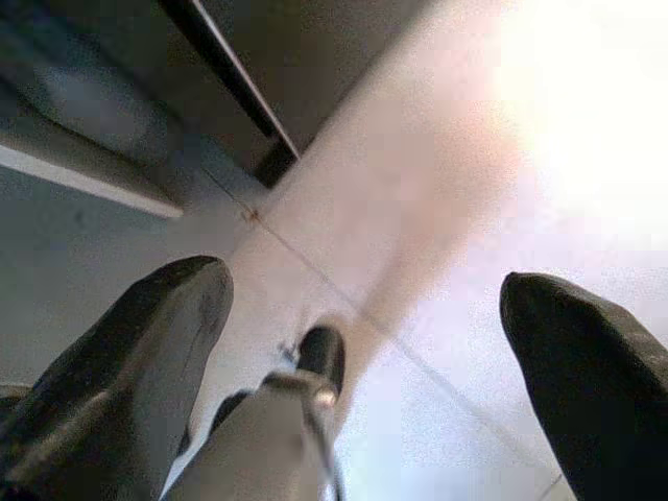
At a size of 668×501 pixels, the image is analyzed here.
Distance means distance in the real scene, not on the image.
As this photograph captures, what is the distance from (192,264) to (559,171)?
651 millimetres

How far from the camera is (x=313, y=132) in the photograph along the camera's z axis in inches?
25.03

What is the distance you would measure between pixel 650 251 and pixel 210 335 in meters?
0.686

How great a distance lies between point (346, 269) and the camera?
634 mm

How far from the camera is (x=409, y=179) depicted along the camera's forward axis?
63.9cm

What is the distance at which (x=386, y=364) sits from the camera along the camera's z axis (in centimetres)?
60.9

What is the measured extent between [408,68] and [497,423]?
537 millimetres

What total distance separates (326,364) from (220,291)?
0.498m

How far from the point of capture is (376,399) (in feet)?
1.982

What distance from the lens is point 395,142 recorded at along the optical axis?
0.647 meters

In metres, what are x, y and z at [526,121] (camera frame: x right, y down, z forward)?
(0.289, -0.186, 0.633)

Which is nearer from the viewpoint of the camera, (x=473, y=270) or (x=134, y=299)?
(x=134, y=299)

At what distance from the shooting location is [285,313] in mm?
637

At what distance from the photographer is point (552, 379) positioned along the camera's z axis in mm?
81

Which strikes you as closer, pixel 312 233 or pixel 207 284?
pixel 207 284

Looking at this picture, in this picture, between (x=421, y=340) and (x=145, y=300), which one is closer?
(x=145, y=300)

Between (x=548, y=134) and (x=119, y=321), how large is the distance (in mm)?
686

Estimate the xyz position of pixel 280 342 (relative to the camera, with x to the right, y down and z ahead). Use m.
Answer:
(-0.081, 0.145, 0.633)

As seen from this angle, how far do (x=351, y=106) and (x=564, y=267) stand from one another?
39.2 cm

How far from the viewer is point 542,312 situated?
3.34 inches

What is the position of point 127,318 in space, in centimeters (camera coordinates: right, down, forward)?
(-3.3, 1.2, 6.8)
